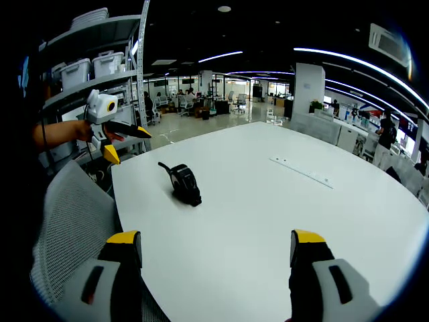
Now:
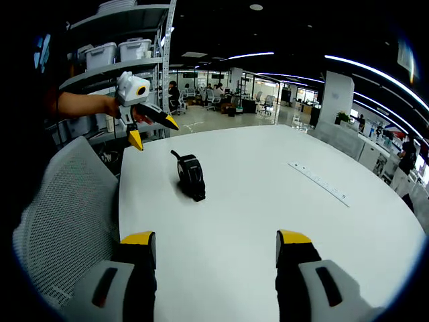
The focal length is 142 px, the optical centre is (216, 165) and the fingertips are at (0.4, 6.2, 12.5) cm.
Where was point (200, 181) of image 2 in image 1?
[194, 188]
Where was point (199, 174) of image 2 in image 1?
[193, 181]
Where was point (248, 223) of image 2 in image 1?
[245, 220]
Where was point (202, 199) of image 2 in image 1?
[198, 203]
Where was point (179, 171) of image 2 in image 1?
[173, 181]
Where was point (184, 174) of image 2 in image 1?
[178, 184]
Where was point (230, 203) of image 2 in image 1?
[225, 203]
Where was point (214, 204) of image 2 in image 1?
[210, 207]
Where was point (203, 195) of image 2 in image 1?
[199, 200]
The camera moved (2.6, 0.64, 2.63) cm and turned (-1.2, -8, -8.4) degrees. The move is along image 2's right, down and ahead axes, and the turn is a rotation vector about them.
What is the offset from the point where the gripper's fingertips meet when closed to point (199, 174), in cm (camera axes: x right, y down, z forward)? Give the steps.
In image 1: (193, 181)
Lens distortion: small
With the camera's turn undone = (193, 181) rotated by (1.2, 8, 8.4) degrees = (211, 176)
Parallax in x = 211 - 199 = 12 px
Pixels from centre = 211 - 216 = -5 px
Depth = (focal length × move right - pixels from centre × move ahead) / parallax = (142 × 2.6 - (-5) × 2.63) / 12 = (369.2 - (-13.15)) / 12 = 382.35 / 12 = 31.9 cm
Right of the camera ≈ -4.0 cm
Down from the camera ≈ 1.9 cm
Offset = (right, down, depth) - fingertips = (-4.0, 1.9, 31.9) - (0.4, 6.2, 12.5) = (-4.4, -4.3, 19.4) cm
Would closing now pinch that exact spot? no
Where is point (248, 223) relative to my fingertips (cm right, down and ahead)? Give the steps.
In image 1: (245, 220)
Lens distortion: small
With the camera's turn undone = (245, 220) rotated by (1.2, 8, 8.4) degrees = (257, 224)
Parallax in x = 257 - 248 = 9 px, too small to triangulate
Estimated depth ≈ 27.6 cm
Right of the camera ≈ 6.6 cm
Down from the camera ≈ 12.2 cm
Offset = (right, down, depth) - fingertips = (6.6, 12.2, 27.6) - (0.4, 6.2, 12.5) = (6.2, 6.0, 15.1) cm
Would closing now pinch that exact spot? no
